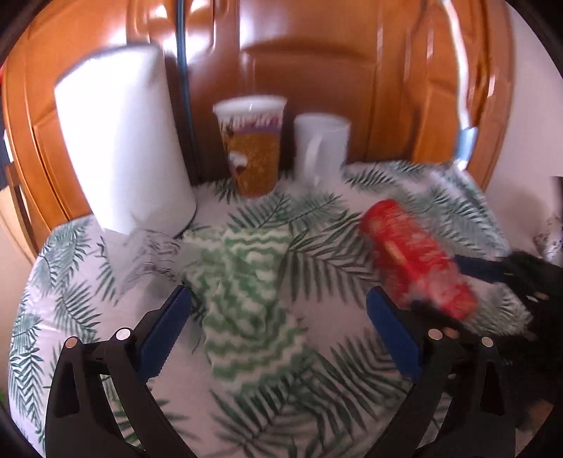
Compared to the green zigzag cloth located at x=246, y=292, how much farther from the lens is the surface at x=201, y=117, in m? Round it.

0.12 meters

Estimate the distance from the camera to the crumpled wrapper located at x=141, y=254. I need it in m. Round it.

0.14 meters

How far is the green zigzag cloth located at x=246, y=292 away from the crumpled wrapper located at x=141, y=254, in m? Round it.

0.08 meters

please estimate depth for the surface at x=221, y=216
I need it in m. Round it.

0.27 meters

Say the depth of the surface at x=236, y=348. I need it in m. Round it.

0.13 meters

Is the camera more than 0.07 meters away from the surface at x=400, y=279?

yes

If I'm looking through this camera, how far away is the surface at x=284, y=348, in m? Round it.

0.14 meters

